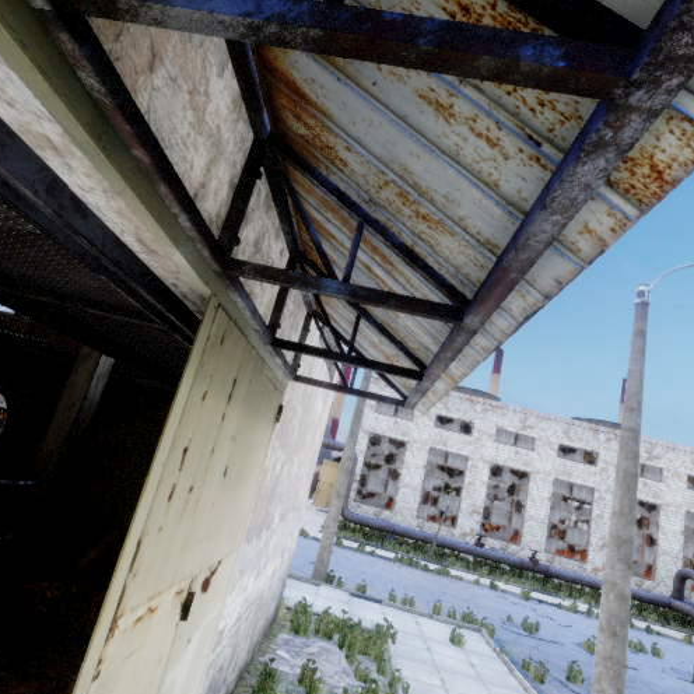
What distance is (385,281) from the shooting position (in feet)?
10.2

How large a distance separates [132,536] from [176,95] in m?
2.06

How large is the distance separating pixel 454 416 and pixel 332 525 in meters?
20.8

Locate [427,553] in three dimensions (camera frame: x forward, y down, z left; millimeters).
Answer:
(26342, 12243, -4731)

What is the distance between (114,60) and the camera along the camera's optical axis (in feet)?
4.69

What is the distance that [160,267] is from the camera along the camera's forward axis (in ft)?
7.82

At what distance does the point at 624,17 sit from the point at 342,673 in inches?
385

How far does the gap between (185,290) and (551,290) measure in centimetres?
197

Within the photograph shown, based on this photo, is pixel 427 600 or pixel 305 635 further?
pixel 427 600

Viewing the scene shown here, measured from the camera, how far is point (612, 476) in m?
32.3

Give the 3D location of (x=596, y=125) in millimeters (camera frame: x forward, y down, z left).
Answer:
(1054, -508, -572)

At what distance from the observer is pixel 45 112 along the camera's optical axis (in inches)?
52.4

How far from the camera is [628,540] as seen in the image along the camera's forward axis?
8.45 metres

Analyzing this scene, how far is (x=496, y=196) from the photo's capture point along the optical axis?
65.1 inches

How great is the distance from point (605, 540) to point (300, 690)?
3126cm

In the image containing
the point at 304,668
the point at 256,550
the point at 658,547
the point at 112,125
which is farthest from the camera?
the point at 658,547

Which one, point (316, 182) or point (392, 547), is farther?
point (392, 547)

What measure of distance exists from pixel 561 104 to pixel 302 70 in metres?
1.25

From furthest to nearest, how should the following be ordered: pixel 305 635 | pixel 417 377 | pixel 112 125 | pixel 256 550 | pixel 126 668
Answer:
1. pixel 305 635
2. pixel 256 550
3. pixel 417 377
4. pixel 126 668
5. pixel 112 125

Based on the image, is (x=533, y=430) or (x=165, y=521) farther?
(x=533, y=430)

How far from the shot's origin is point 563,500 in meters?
48.1

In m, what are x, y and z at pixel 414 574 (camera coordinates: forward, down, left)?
(20.17, 10.34, -3.06)

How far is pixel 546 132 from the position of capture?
1306 millimetres
